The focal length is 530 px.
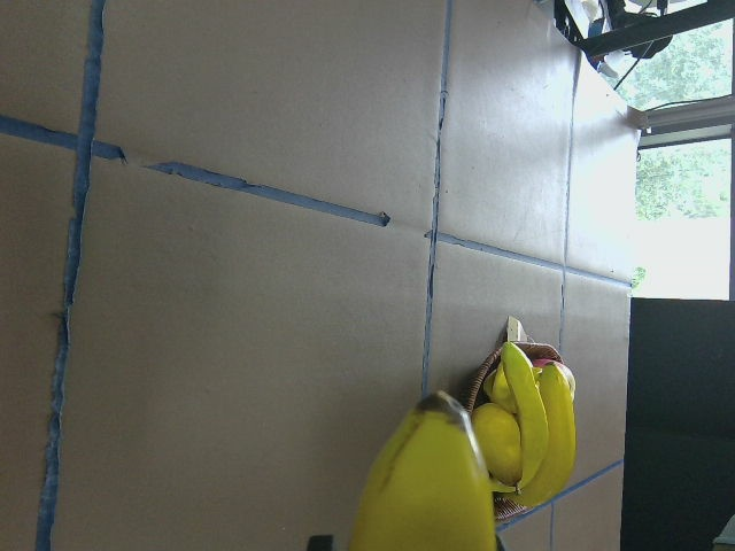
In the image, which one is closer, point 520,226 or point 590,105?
point 520,226

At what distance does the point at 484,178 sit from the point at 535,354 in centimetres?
26.4

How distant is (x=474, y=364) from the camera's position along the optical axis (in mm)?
713

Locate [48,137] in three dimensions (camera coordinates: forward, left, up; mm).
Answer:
(327, 196, 87)

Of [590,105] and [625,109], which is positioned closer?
[590,105]

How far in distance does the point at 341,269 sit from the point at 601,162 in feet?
2.56

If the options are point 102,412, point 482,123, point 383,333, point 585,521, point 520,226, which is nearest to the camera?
point 102,412

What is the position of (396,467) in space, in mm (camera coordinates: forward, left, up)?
(146, -8, -52)

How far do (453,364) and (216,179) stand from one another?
0.39 meters

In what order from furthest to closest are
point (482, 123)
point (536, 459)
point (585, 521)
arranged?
1. point (585, 521)
2. point (482, 123)
3. point (536, 459)

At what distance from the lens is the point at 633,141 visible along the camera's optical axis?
4.066ft

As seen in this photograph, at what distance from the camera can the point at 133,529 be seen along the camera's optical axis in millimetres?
369

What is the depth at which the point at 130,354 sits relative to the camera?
0.37 m

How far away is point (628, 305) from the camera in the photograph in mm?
1220

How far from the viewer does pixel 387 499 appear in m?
0.14

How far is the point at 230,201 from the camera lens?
0.43 metres

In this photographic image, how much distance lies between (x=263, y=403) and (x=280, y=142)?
22.4 centimetres

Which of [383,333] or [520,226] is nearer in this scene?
[383,333]

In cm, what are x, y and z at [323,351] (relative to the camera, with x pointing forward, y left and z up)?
(50.4, 4.2, -6.9)

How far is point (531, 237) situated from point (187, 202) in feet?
1.92

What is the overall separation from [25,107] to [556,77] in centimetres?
82.4

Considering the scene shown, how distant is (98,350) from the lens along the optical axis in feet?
1.15

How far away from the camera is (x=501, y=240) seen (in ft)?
2.51
